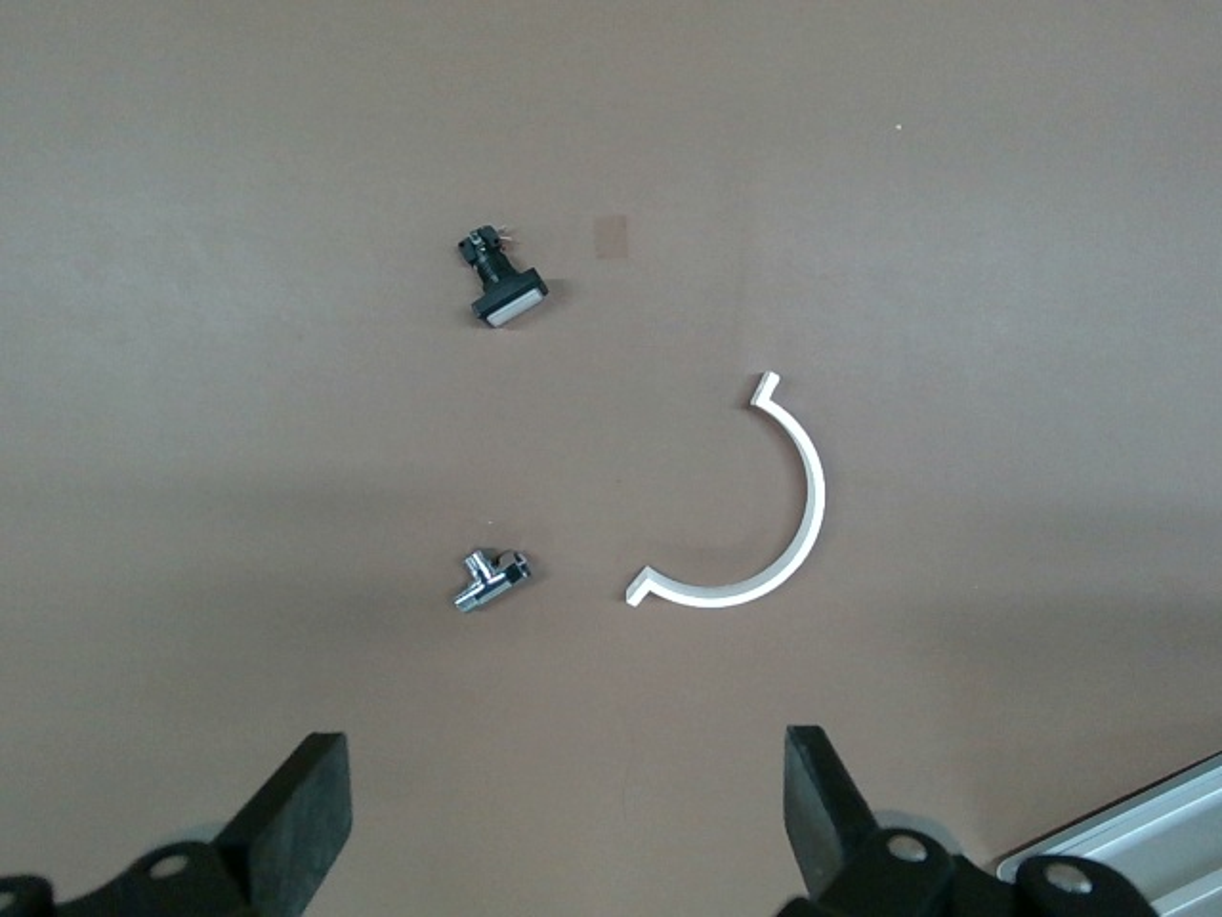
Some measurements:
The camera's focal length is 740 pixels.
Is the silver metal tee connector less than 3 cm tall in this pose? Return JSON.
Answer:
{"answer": true}
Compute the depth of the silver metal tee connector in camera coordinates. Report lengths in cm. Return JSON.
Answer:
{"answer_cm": 53.6}
